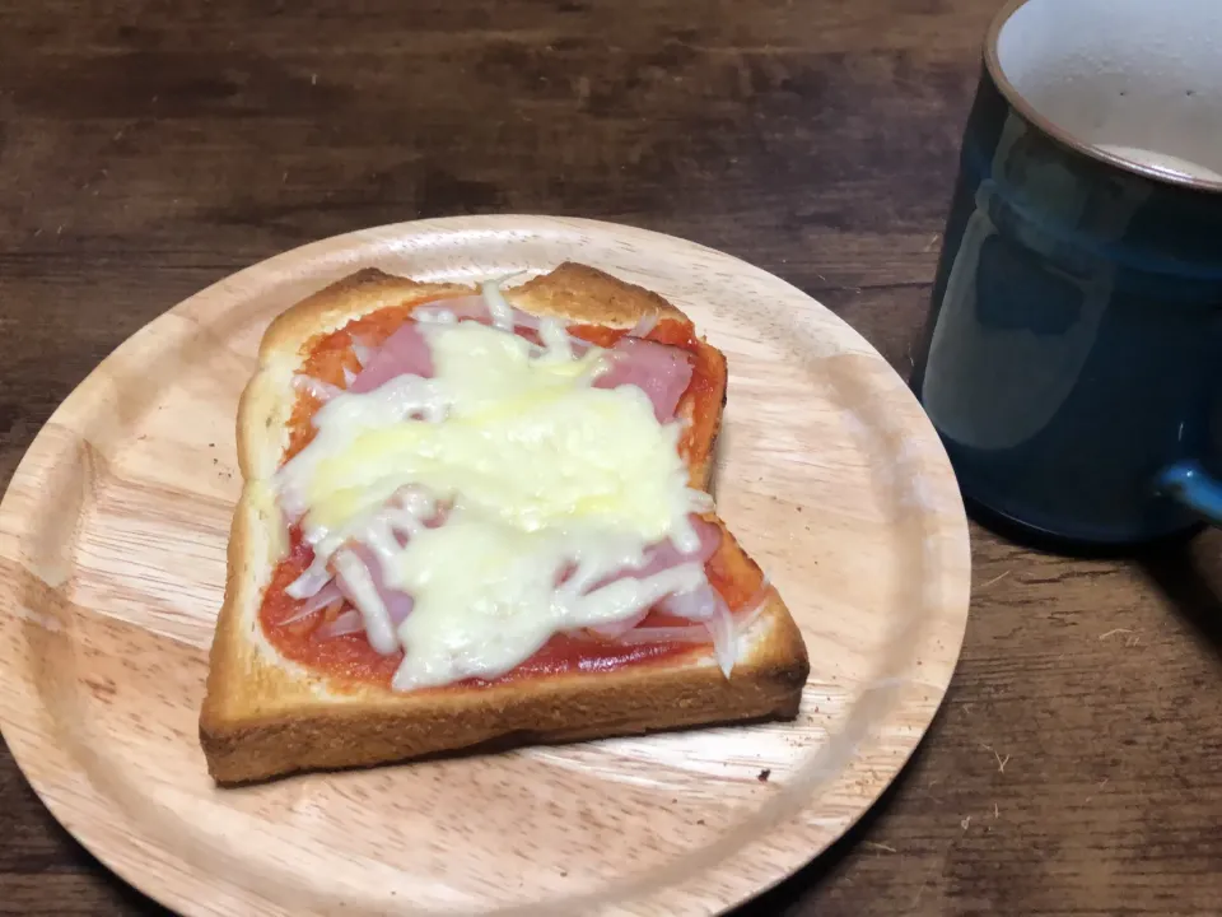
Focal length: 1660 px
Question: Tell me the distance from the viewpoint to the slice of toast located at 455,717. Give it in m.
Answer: 0.341 m.

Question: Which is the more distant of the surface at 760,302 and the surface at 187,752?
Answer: The surface at 760,302.

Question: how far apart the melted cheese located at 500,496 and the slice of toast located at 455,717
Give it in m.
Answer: 0.049 m.

